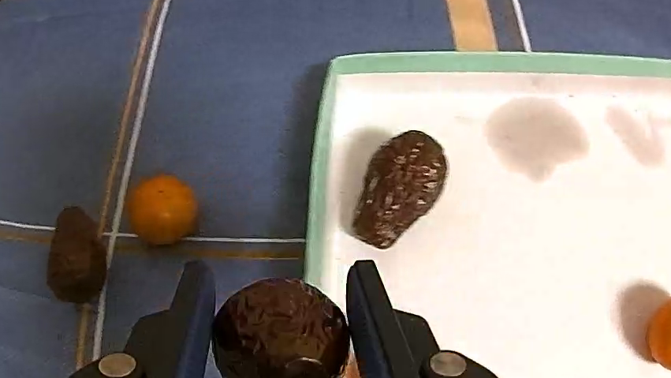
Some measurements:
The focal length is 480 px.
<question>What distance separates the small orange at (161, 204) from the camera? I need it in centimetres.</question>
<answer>Looks like 22.9 cm.</answer>
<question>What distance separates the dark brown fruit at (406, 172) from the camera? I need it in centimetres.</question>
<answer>Looks like 20.8 cm.</answer>
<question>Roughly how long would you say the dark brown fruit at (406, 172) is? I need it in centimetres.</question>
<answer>Around 5.6 cm long.</answer>
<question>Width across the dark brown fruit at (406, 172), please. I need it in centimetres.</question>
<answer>The dark brown fruit at (406, 172): about 3.4 cm.</answer>
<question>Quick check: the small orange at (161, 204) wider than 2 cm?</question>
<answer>yes</answer>
